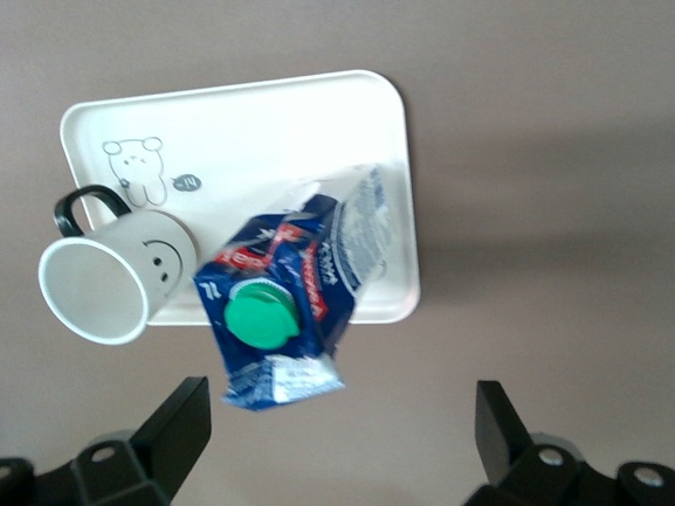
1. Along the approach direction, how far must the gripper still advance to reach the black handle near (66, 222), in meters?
0.193 m
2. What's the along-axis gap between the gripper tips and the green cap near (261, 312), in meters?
0.039 m
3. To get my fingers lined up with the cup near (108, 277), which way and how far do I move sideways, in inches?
8.8 in to the left
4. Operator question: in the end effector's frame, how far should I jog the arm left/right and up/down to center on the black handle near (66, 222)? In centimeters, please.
22.9 cm to the left, then 4.2 cm up
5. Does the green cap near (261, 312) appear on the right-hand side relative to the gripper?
No
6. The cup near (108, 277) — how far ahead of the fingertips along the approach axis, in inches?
9.2 in
